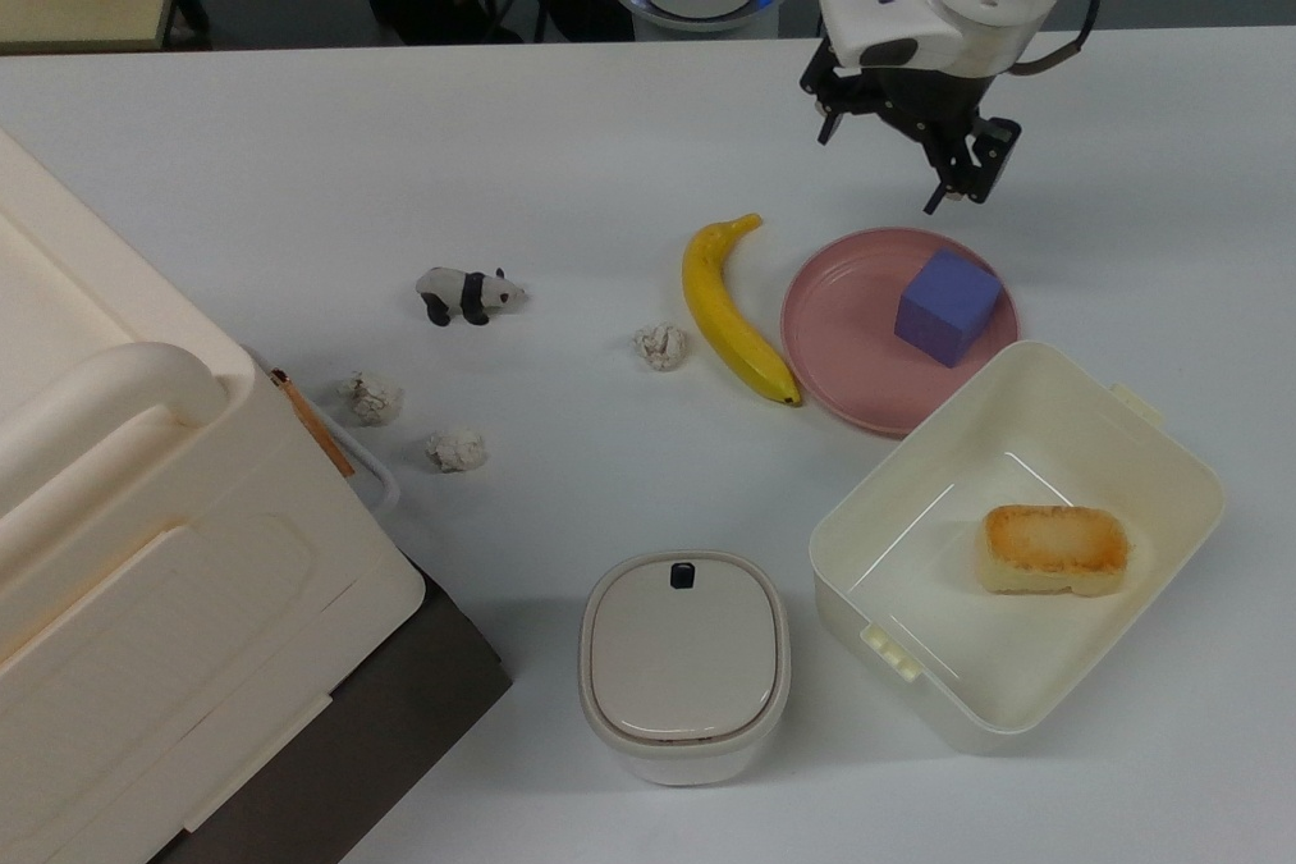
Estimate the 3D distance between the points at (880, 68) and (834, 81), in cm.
8.8
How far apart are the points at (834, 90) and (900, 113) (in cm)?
5.7
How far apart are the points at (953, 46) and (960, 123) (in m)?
0.103
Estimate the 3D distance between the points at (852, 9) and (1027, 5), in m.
0.094
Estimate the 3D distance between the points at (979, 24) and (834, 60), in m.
0.153
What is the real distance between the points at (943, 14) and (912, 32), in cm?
1.9
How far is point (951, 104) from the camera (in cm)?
69.8
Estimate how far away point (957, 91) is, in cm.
68.7
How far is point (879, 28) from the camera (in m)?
0.624
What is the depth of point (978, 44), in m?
0.633
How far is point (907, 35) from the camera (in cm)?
62.5
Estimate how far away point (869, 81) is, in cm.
74.6
